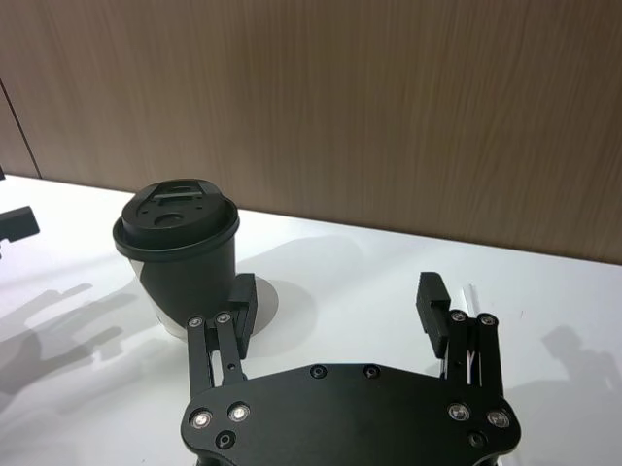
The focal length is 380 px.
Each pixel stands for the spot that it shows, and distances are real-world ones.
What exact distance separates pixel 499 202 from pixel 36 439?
42.4cm

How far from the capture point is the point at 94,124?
50.8 centimetres

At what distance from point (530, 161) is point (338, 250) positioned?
204mm

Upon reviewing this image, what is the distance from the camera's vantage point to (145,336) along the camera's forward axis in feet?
1.027

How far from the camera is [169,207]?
10.94 inches

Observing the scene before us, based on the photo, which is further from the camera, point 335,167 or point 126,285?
point 335,167

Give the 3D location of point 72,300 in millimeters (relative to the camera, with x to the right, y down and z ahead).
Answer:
(-224, 63, 352)

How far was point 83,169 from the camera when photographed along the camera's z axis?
557 mm

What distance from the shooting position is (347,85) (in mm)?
378

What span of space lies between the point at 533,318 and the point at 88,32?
563 mm

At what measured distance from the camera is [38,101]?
20.74 inches

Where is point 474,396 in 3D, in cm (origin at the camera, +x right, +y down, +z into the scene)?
(4.7, 4.8, 11.0)

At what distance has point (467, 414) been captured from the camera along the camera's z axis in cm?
10.6

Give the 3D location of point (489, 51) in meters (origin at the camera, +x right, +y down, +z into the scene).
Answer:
(0.151, -0.155, 0.325)

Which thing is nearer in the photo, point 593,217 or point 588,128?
point 588,128

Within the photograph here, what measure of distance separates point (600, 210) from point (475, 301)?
15.0 centimetres

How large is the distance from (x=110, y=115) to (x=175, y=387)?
0.380 meters

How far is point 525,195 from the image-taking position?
373 mm

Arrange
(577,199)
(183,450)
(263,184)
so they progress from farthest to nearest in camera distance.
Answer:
1. (263,184)
2. (577,199)
3. (183,450)

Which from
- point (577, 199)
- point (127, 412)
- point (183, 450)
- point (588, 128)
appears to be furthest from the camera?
point (577, 199)

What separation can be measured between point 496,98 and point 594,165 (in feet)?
0.351

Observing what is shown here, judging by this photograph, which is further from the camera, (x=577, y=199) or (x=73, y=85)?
(x=73, y=85)

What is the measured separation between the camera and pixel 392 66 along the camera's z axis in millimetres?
356
